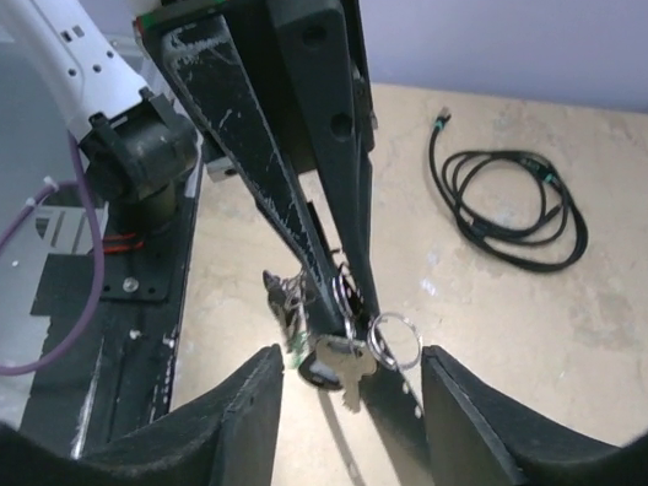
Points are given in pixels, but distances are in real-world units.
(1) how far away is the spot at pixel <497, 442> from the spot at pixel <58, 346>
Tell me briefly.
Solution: roughly 0.465 meters
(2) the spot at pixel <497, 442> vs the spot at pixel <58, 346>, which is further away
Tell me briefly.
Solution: The spot at pixel <58, 346>, by depth.
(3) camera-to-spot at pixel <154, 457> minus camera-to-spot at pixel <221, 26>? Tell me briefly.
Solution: Something like -0.092 meters.
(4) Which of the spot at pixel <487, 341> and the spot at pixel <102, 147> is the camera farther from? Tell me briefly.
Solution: It's the spot at pixel <487, 341>.
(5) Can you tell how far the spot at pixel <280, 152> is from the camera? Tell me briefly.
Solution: It's about 0.186 meters away.
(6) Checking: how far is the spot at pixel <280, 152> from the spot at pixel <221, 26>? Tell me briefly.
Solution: It comes to 0.045 meters.
